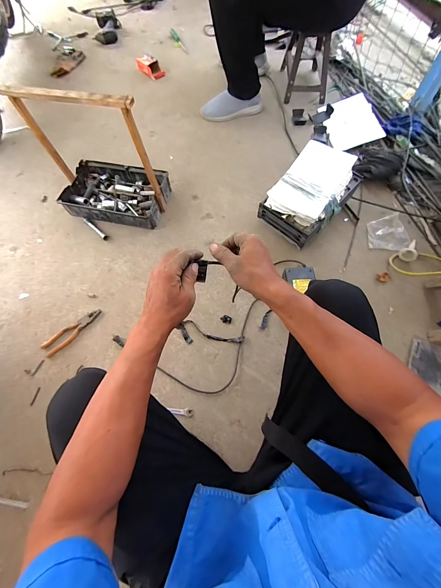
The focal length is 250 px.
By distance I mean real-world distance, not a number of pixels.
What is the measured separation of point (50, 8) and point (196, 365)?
2097 millimetres

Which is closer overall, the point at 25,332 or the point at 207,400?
the point at 207,400

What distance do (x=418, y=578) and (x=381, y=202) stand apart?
3.103ft

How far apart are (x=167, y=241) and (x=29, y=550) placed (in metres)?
0.757

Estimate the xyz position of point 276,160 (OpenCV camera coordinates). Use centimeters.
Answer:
(21.5, -51.4, 96.9)

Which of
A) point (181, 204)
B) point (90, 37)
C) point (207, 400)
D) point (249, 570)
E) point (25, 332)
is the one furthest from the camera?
point (90, 37)

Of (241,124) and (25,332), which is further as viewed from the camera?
(241,124)

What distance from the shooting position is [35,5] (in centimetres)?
139.0

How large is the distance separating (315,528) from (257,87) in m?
1.283

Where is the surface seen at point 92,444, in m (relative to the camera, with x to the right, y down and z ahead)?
(-0.145, 0.170, 0.284)

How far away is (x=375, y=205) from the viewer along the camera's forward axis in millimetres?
860

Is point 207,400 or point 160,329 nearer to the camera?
point 160,329

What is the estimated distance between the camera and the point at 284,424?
0.423 meters

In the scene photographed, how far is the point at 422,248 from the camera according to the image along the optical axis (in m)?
0.792

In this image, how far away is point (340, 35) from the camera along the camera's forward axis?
1163mm

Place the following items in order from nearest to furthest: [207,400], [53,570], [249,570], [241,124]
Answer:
[53,570], [249,570], [207,400], [241,124]

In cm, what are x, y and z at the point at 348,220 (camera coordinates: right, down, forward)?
(43.4, -25.0, 85.5)

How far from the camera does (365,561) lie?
24.3 cm

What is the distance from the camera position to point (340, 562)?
0.246 m

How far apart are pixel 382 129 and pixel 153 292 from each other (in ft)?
3.471

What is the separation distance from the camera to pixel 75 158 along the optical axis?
965 mm

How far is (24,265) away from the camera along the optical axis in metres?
0.837

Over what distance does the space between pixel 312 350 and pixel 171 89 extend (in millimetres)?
1358
